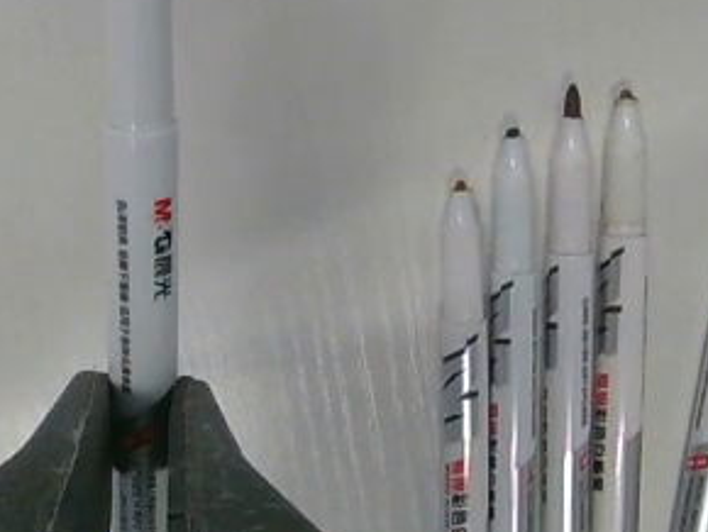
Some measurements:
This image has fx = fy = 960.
Find the distance between the blue-tipped pen seen at [145, 179] and the camera. [mm] -> Around 118 millimeters.
Find the distance between the point at [699, 142] and the camera. [mm] -> Around 224 millimeters.
Find the distance between the point at [526, 103] and the camera. [mm] -> Around 213 millimeters.
Find the distance between the point at [697, 386] and the camera. [mm] -> Around 239 millimeters.
